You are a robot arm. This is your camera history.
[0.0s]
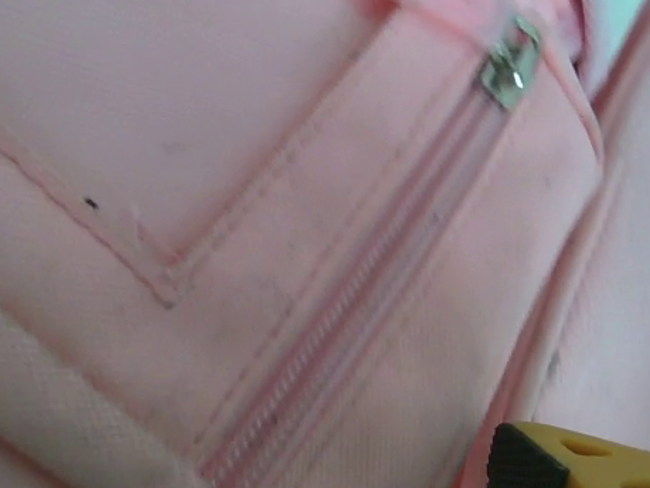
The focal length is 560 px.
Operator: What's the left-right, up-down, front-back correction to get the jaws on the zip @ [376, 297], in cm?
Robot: right by 1.7; up by 2.5; forward by 1.1
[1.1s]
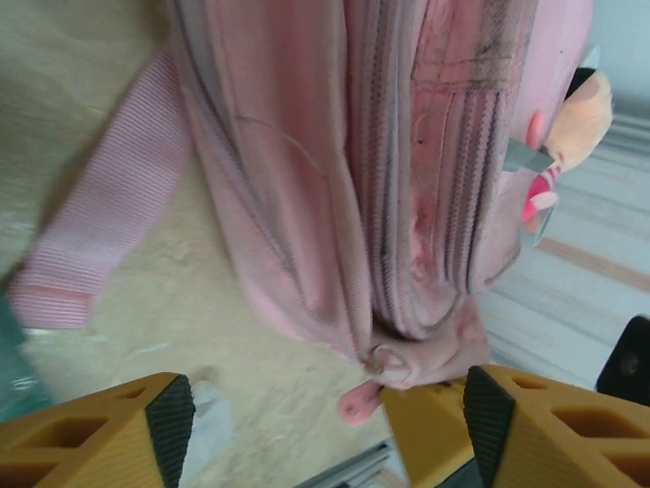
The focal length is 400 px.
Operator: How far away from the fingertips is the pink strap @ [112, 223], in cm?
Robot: 9.2
